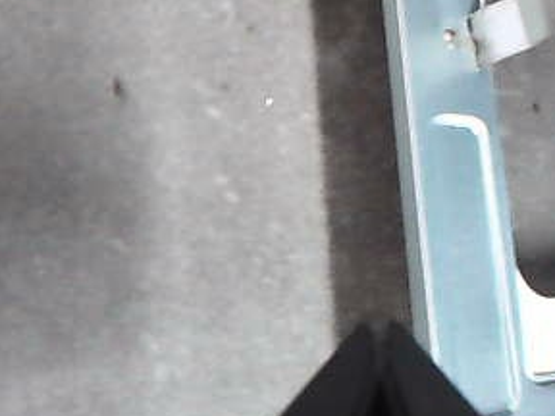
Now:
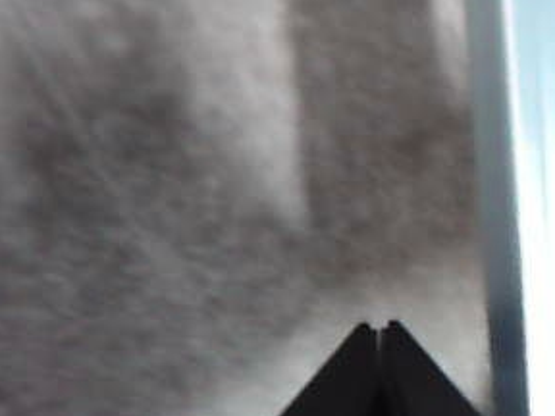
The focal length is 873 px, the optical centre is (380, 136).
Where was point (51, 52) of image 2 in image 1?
[202, 200]
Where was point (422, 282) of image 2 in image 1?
hidden
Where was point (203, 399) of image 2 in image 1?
[268, 398]
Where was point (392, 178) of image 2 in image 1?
[389, 291]
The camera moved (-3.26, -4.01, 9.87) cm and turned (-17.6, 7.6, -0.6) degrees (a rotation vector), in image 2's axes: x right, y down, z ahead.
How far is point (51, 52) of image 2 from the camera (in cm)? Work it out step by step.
Match in image 1: (202, 200)
Lens distortion: small
Corrected for the turn = (202, 200) rotated by (17.6, -7.6, 0.6) degrees = (71, -78)
Shift in y = -78 - 52 = -130 px
Pixels from centre = -78 - 136 = -214 px
Depth = (focal length * move down - pixels from centre * move ahead) / shift = (873 * (-4.01) - (-214) * 9.87) / (-130) = (-3500.73 - (-2112.18)) / (-130) = -1388.55 / (-130) = 10.7 cm
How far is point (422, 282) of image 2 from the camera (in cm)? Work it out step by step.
Match in image 1: hidden, so can't triangulate
Depth ~ 15.5 cm
